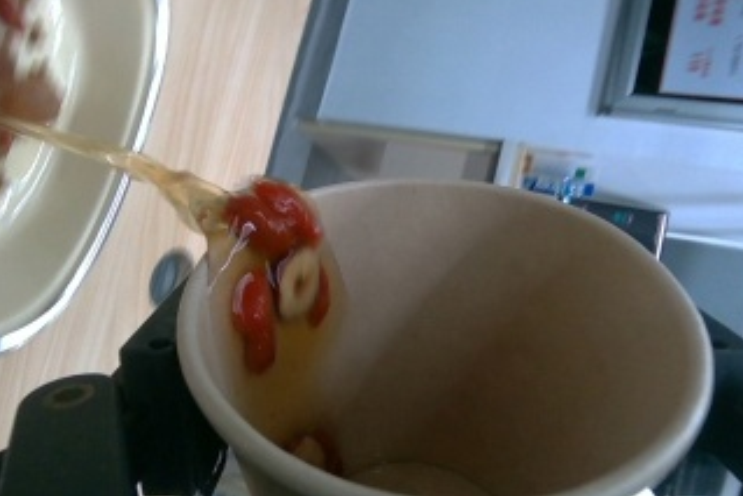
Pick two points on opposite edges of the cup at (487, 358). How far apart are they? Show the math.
True span ≈ 6.9 cm
Endpoints: (182, 358), (711, 358)
Apparent span = 711 - 182 = 529 px
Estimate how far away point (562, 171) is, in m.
1.467
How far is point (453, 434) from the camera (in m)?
0.139
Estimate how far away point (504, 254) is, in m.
0.107
